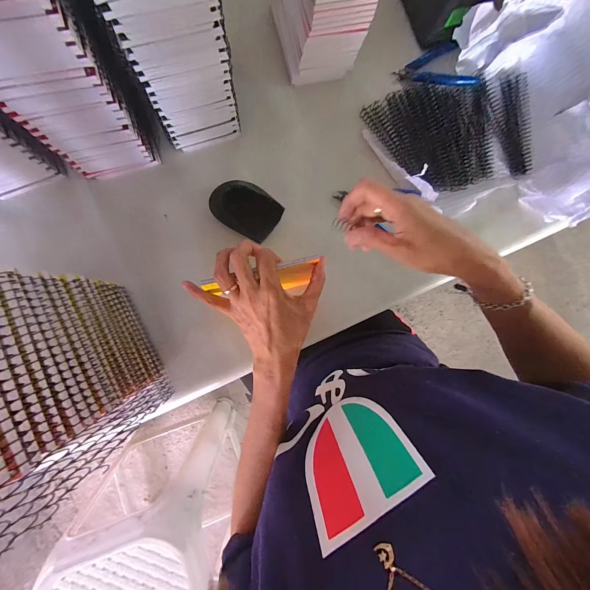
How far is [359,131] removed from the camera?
1.293ft

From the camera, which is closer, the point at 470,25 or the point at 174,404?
the point at 174,404

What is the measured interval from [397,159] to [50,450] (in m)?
0.477

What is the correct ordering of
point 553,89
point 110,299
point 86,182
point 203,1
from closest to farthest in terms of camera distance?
point 203,1 < point 110,299 < point 86,182 < point 553,89

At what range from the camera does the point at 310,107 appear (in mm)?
392

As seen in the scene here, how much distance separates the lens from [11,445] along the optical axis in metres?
0.146

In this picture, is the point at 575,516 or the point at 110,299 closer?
the point at 575,516

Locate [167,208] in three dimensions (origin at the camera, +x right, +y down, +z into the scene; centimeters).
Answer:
(-17.0, -11.4, 35.9)

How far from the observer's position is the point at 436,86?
1.298 feet

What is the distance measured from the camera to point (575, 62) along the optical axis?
363 mm

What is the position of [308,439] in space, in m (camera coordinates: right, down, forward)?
(0.014, 0.152, 0.284)

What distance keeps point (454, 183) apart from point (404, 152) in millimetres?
87

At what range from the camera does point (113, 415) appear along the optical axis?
0.225 meters

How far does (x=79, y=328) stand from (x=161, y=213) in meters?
0.185

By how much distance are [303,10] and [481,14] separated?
0.770 ft

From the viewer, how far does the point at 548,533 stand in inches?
4.89

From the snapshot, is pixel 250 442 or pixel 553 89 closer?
pixel 250 442

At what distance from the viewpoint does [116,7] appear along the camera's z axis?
8.05 inches

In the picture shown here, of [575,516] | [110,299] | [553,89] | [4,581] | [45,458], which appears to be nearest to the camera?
[575,516]

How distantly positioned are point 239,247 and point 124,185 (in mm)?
203

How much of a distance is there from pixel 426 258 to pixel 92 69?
331mm

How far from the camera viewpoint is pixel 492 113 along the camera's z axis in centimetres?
40.9

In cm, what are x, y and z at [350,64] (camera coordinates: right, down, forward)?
(7.7, -31.8, 37.3)
